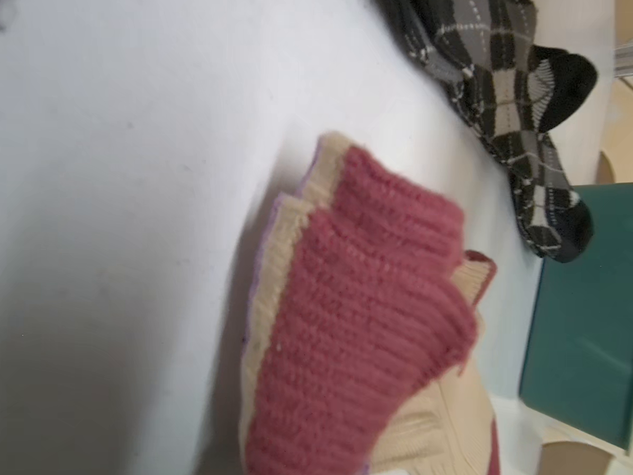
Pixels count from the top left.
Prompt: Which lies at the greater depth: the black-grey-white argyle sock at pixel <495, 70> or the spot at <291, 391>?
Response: the black-grey-white argyle sock at pixel <495, 70>

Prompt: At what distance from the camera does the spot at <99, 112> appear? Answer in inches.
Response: approximately 2.5 inches

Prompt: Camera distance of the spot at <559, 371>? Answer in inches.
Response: approximately 13.7 inches

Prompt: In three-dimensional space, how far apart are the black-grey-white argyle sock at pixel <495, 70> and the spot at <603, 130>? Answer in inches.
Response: approximately 23.9 inches

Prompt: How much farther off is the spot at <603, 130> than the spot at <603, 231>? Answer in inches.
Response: approximately 11.4 inches

